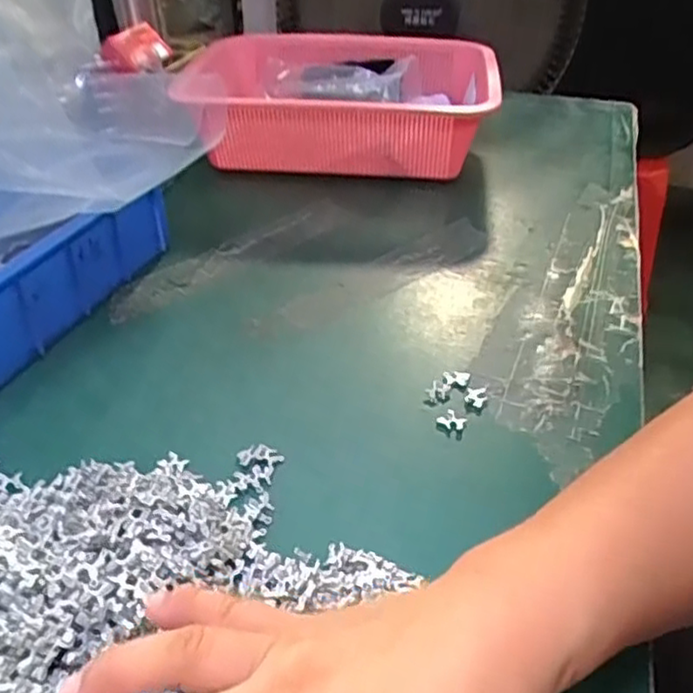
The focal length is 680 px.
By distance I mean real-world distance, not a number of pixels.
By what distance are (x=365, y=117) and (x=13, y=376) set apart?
0.343 metres

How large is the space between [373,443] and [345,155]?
0.325m

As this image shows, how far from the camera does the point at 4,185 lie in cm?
46.6

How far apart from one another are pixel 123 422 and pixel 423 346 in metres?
0.193

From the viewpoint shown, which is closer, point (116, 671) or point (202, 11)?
point (116, 671)

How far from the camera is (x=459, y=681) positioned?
202 millimetres

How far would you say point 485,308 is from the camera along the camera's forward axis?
484mm

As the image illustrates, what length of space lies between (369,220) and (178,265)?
0.169 m

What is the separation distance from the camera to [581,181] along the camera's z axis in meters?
0.650

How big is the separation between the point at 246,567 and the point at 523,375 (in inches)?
8.25

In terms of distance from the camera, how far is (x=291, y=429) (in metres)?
0.388

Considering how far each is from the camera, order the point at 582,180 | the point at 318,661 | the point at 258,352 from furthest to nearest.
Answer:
the point at 582,180 → the point at 258,352 → the point at 318,661

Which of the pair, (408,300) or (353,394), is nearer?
(353,394)

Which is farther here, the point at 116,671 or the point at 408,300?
the point at 408,300

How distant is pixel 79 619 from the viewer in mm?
259

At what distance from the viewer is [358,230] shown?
580 millimetres

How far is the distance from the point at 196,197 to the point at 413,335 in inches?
10.62

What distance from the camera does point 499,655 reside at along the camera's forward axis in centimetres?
20.9

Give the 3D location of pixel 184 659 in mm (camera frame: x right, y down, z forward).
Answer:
(-50, 97, 211)

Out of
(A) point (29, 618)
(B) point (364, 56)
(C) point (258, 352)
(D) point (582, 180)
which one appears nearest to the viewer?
(A) point (29, 618)

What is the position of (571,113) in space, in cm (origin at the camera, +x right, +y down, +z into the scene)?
(26.0, -27.0, 78.6)

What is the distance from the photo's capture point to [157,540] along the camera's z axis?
301 mm

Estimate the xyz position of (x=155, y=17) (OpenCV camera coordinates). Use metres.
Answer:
(-0.198, -0.341, 0.705)
